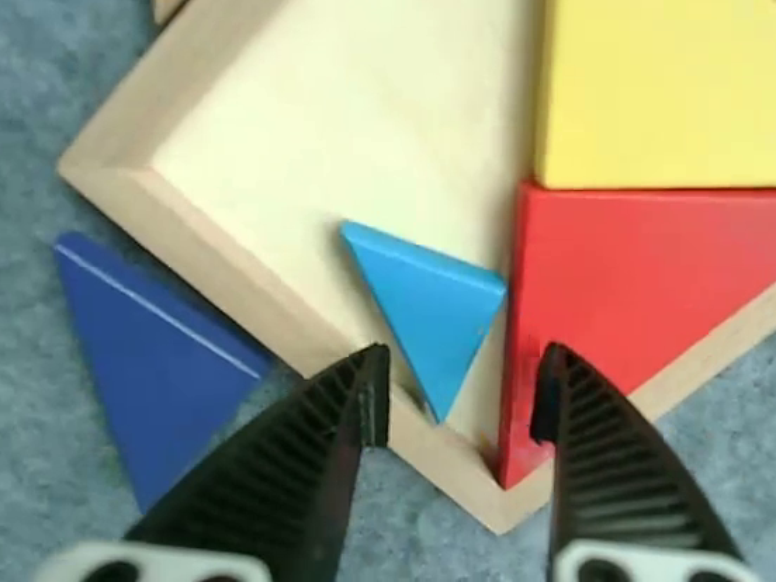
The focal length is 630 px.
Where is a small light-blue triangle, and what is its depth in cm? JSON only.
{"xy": [428, 308], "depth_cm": 12.3}
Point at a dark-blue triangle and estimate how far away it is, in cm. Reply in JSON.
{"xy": [144, 356], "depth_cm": 12.6}
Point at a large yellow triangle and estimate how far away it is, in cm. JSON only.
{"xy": [668, 61], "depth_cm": 10.8}
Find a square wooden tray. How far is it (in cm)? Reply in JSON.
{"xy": [177, 228], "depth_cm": 11.7}
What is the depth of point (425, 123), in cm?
11.8
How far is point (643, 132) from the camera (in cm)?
11.3
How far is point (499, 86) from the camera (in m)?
0.12
